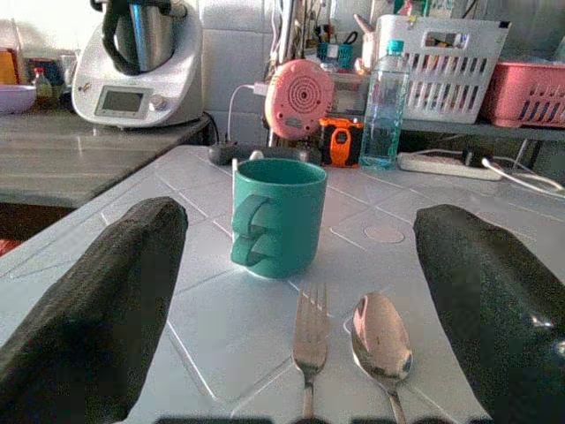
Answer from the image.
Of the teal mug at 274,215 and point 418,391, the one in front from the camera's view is point 418,391.
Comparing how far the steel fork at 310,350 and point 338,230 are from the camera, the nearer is the steel fork at 310,350.
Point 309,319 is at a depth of 10.5 inches.
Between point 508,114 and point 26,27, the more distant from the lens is point 26,27.
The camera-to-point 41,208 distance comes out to 18.8 inches.
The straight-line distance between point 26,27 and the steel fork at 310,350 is 51.3 inches.
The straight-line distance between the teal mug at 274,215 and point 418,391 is 5.9 inches.
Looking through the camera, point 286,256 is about 11.7 inches away.
